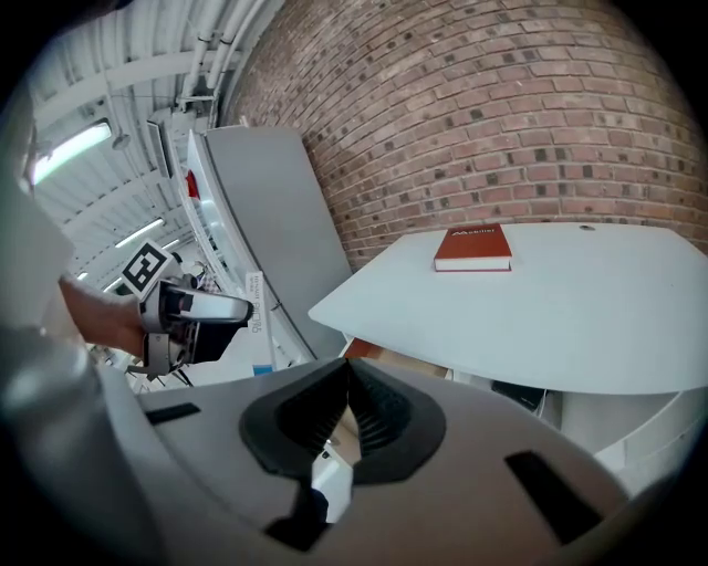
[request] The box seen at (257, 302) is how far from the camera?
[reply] 17.4 centimeters
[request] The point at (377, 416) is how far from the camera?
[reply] 7.4 centimeters
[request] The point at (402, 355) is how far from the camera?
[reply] 47.2 centimeters
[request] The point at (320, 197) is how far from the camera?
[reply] 88.3 centimeters
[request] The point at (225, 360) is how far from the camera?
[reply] 176.0 centimeters
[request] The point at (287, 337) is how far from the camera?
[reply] 81.3 centimeters
